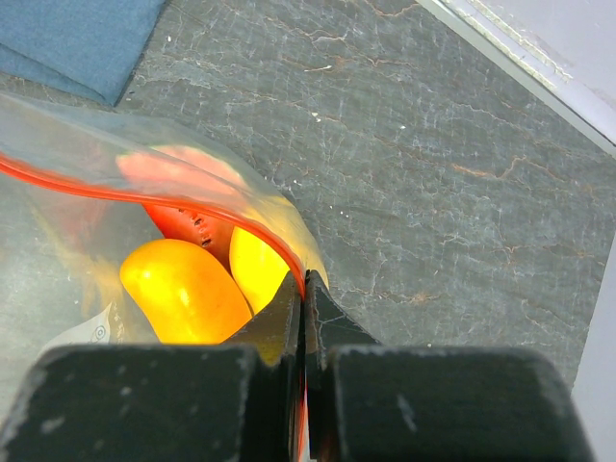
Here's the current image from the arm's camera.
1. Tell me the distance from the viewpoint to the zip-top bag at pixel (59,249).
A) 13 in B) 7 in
A
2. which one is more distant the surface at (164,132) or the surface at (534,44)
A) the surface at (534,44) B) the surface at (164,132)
A
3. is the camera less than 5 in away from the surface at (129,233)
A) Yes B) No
B
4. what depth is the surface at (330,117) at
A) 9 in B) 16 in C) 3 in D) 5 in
B
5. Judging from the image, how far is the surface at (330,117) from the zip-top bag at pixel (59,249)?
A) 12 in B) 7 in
A
